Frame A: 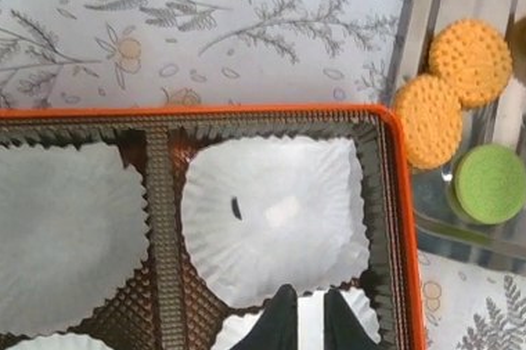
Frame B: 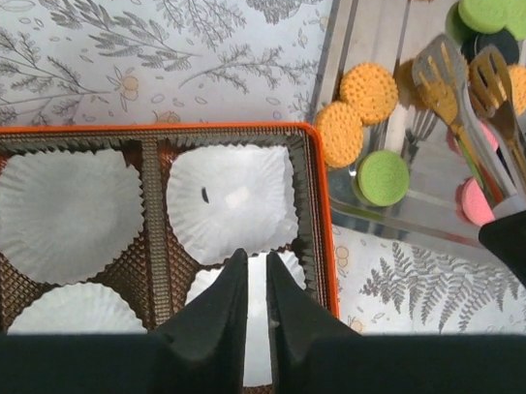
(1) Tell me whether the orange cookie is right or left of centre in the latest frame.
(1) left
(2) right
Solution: 2
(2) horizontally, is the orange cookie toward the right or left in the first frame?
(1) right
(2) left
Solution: 1
